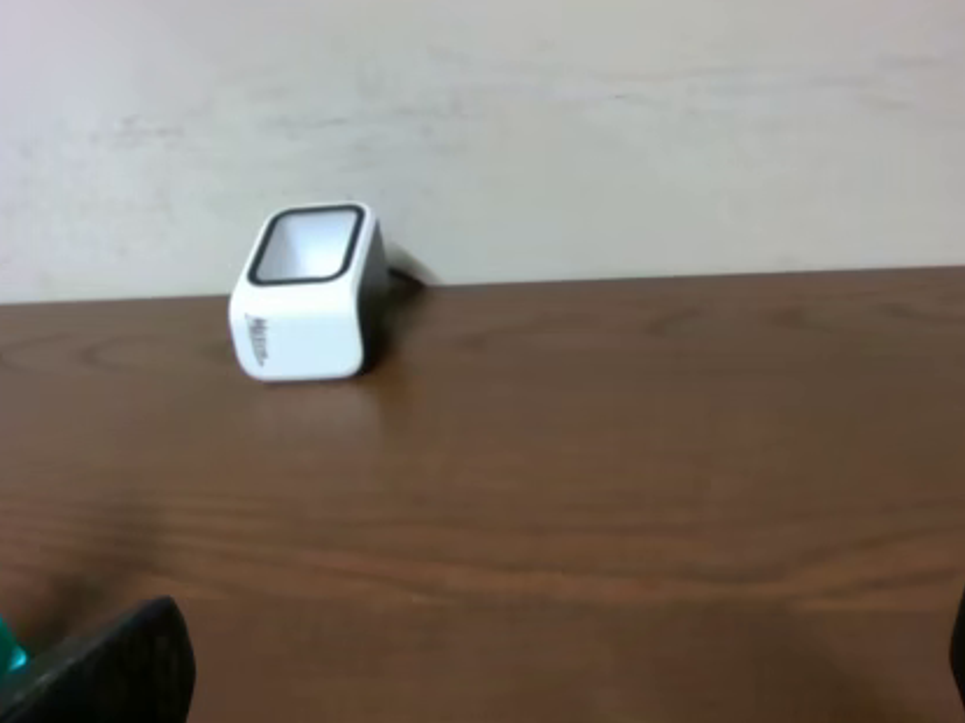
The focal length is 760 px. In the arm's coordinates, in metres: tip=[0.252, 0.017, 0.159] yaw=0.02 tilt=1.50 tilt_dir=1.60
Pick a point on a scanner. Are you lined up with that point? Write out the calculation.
Scanner: pixel (308, 292)
Going straight down, the gripper lands: below the image
Offset right in the image ≈ -0.170 m
Offset up in the image ≈ 0.378 m
Image right, in the arm's axes = (cos(yaw), sin(yaw)) = (cos(0.02), sin(0.02)) = (1.000, 0.020)
Image up, in the arm's axes = (-sin(yaw), cos(yaw)) = (-0.020, 1.000)
Move = offset right × image right + offset up × image up = -0.170 × (1.000, 0.020) + 0.378 × (-0.020, 1.000) = (-0.178, 0.375) m
Goal = tip + move = (0.252, 0.017) + (-0.178, 0.375) = (0.074, 0.392) m
Distance to move = √((-0.178)² + 0.375²) = 0.415 m
Lined up (within 0.02 m)? 0.415 ≥ 0.02, so no
